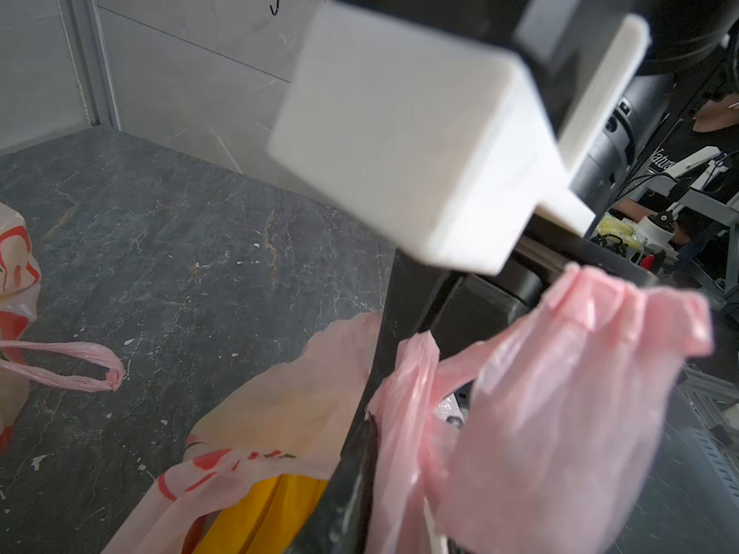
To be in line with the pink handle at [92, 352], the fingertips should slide 12.8 inches left.
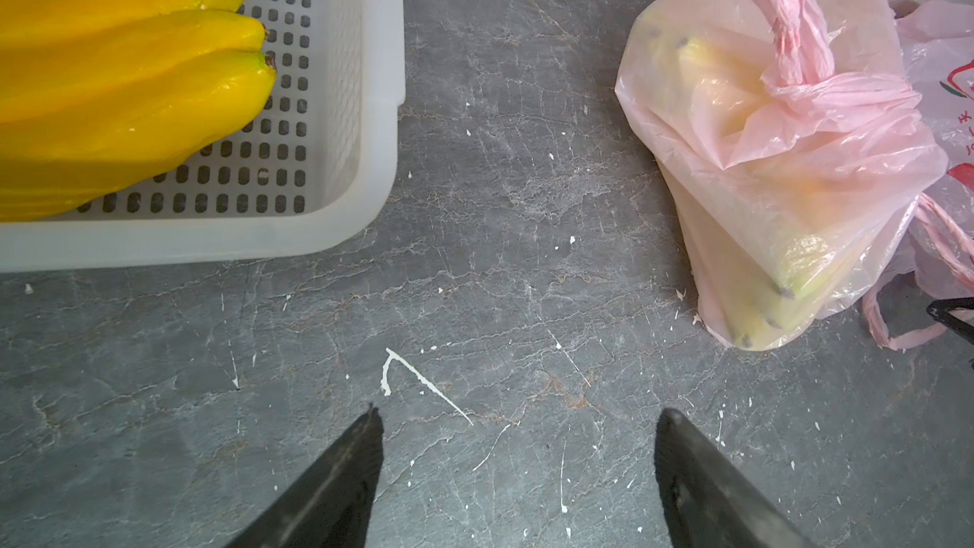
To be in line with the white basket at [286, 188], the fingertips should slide 5.6 inches left.
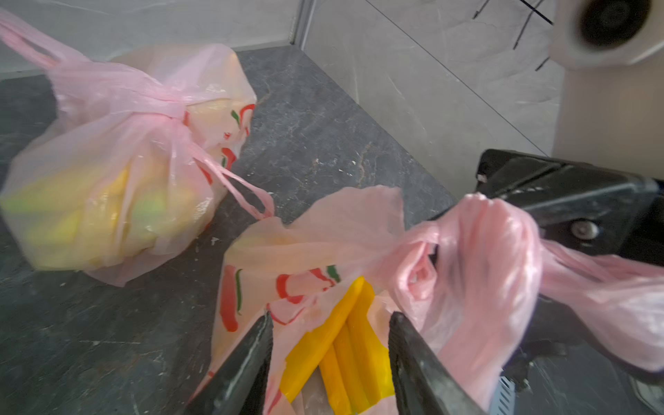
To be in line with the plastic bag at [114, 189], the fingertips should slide 7.6 inches left.
